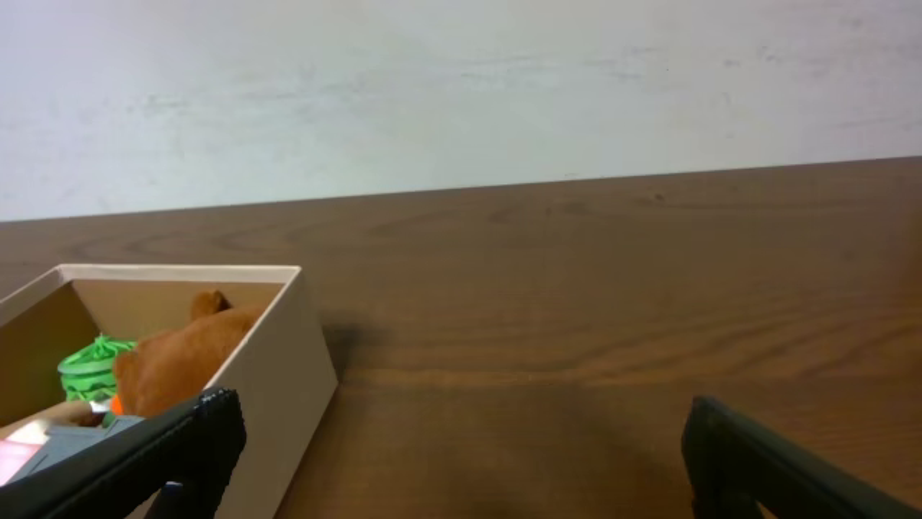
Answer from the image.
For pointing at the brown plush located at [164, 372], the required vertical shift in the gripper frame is down.
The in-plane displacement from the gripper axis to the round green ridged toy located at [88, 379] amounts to 0.240m left and 0.126m down.
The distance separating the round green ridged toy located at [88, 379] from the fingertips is 0.318m.
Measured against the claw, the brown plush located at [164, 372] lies left.
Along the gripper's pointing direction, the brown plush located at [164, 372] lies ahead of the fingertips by 0.131m.
